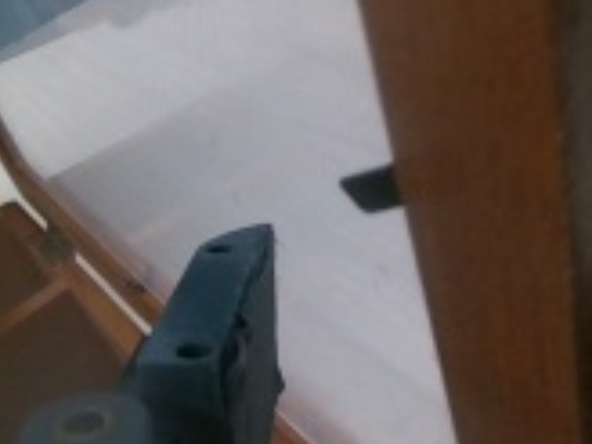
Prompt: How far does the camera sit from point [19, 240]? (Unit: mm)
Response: Around 287 mm.

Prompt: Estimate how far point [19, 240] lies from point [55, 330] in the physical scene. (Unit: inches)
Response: Estimated: 2.0 in.

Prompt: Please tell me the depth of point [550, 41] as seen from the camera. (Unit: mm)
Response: The depth is 43 mm.

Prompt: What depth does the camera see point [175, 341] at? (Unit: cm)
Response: Maybe 7.6 cm.

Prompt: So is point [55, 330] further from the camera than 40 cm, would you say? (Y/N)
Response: N

